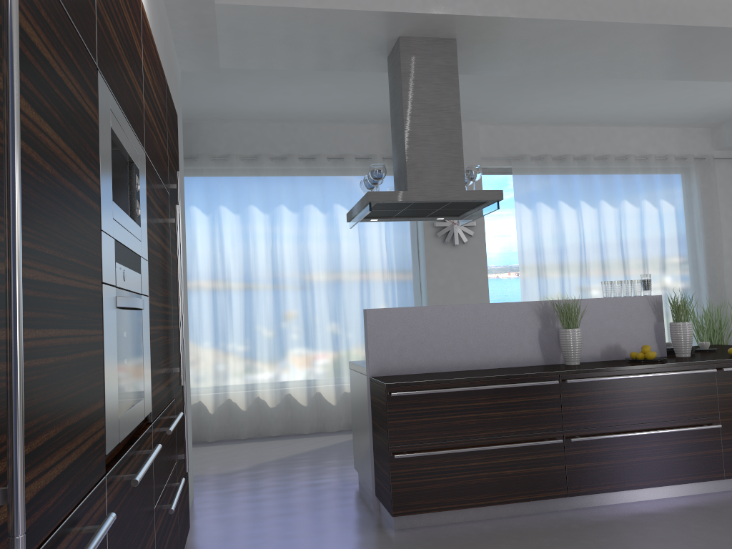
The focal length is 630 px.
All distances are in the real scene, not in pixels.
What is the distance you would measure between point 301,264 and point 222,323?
3.50 ft

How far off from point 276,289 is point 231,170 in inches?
54.9

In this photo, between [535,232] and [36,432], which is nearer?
[36,432]

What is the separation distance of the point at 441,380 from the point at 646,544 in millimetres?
1353

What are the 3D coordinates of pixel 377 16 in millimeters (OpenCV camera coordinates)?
(77, -1686, 4147)

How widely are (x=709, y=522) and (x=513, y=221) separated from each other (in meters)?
4.73

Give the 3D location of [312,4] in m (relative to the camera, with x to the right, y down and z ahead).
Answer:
(-0.34, -1.70, 3.99)

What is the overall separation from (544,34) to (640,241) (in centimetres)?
418

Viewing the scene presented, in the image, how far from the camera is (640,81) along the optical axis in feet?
21.2

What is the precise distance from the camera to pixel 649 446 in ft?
13.1

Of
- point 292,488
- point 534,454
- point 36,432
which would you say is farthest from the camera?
point 292,488

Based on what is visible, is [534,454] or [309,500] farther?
[309,500]

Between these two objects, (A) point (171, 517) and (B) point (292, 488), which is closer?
(A) point (171, 517)

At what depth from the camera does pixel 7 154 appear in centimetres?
83

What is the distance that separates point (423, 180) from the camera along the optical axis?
4.40 m

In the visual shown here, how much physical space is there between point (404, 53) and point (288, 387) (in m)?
3.95

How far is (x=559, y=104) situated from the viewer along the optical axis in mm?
7061

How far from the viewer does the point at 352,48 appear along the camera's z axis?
462cm

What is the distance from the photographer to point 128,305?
1793mm

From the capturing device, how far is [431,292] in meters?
7.27

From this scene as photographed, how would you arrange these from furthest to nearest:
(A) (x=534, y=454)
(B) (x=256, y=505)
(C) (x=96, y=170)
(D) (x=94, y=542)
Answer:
(B) (x=256, y=505) > (A) (x=534, y=454) > (C) (x=96, y=170) > (D) (x=94, y=542)

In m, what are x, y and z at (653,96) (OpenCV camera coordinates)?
(3.16, -1.95, 6.96)

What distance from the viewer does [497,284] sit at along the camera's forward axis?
7.73 meters
